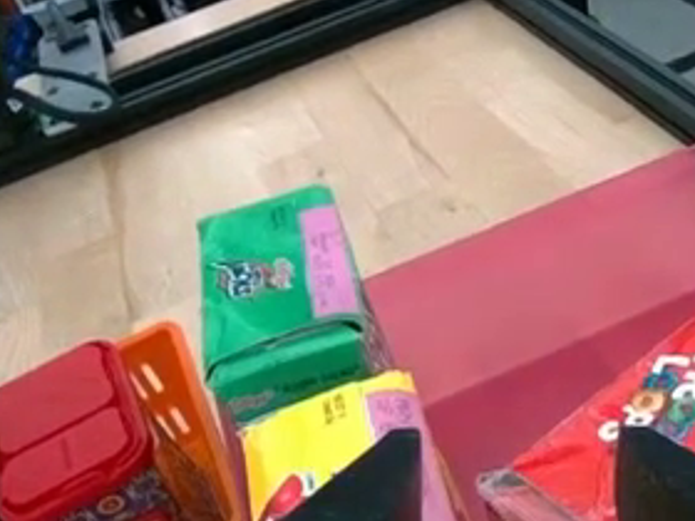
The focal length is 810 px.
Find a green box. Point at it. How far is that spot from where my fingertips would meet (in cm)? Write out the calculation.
Where the fingertips would meet: at (518, 461), depth ≈ 10.9 cm
Green box: at (294, 343), depth ≈ 19.7 cm
Ahead = object depth − fingertip depth = 19.7 − 10.9 = 8.8 cm
Right of the fingertips ≈ -4.6 cm
Down from the fingertips ≈ -1.4 cm
Straight-line distance = √(ahead² + right² + down²) = √(8.8² + (-4.6)² + (-1.4)²) = 10.0 cm
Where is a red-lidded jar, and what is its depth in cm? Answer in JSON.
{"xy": [78, 487], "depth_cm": 23.1}
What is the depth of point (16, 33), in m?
0.54
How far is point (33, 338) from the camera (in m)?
0.42
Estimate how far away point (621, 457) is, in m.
0.10
